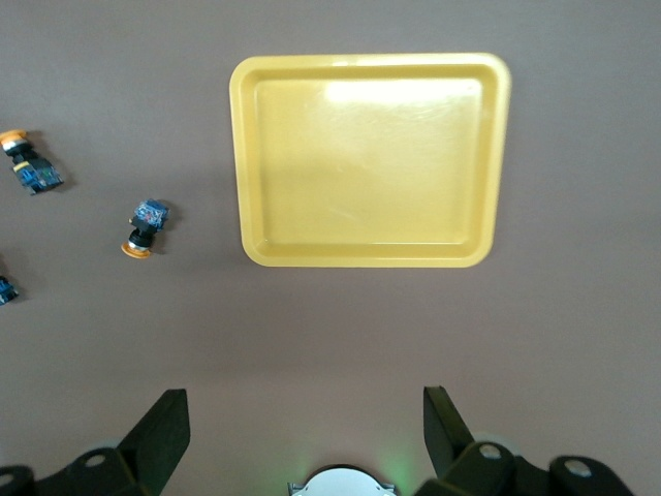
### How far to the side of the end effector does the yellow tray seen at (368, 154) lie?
6.0cm right

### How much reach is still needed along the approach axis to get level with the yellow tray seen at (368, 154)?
about 37.6cm

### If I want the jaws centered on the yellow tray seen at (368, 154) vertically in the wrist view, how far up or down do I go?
14.1cm up

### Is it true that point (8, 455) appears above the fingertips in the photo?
no

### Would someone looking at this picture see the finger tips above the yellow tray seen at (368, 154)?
no

